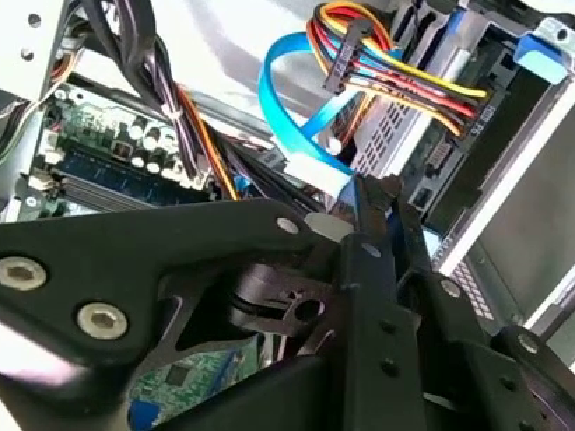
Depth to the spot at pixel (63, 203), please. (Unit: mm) 352
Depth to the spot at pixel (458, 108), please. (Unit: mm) 179
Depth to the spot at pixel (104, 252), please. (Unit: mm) 84
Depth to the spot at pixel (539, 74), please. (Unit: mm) 172
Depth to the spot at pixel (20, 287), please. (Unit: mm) 71
